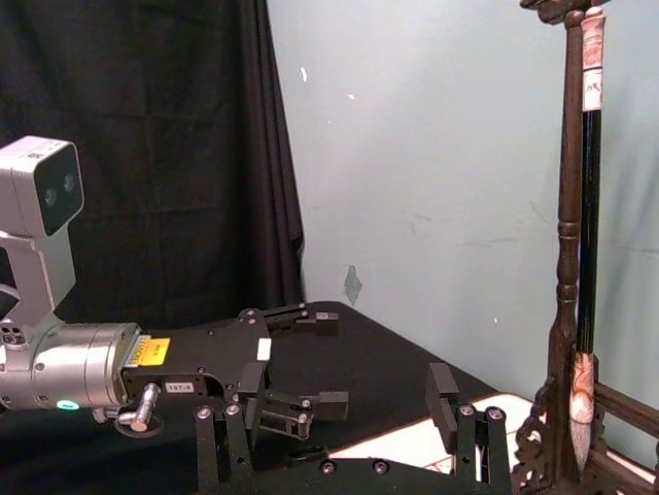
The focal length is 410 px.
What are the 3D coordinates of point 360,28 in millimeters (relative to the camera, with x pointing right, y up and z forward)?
(43, 317, 576)

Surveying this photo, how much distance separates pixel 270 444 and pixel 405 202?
346 millimetres

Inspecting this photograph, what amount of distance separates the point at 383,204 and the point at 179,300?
0.476 meters

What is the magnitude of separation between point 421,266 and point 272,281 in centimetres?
38.4

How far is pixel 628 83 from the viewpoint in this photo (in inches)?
12.42

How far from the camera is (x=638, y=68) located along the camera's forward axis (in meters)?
0.309

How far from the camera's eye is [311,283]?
86.5 centimetres

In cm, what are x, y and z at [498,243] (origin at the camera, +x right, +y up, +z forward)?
(18.1, 0.5, 43.3)

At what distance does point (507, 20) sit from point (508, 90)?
65 mm

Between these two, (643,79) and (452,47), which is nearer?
(643,79)

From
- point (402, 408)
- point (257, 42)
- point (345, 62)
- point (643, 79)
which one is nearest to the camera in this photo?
point (643, 79)

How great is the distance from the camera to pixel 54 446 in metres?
0.382

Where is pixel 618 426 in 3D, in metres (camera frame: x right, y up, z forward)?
(0.228, -0.140, 0.316)

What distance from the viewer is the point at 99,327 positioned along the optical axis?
0.890 ft

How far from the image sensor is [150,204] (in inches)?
29.90

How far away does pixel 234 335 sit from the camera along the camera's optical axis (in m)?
0.290

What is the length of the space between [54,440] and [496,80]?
0.563 meters

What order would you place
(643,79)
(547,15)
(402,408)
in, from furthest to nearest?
1. (402,408)
2. (643,79)
3. (547,15)

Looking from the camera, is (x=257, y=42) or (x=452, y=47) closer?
(x=452, y=47)

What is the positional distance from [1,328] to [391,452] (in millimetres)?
303

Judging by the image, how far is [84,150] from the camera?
68.8 cm

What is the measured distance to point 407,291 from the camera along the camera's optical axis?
582 millimetres

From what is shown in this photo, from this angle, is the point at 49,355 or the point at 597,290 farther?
the point at 597,290
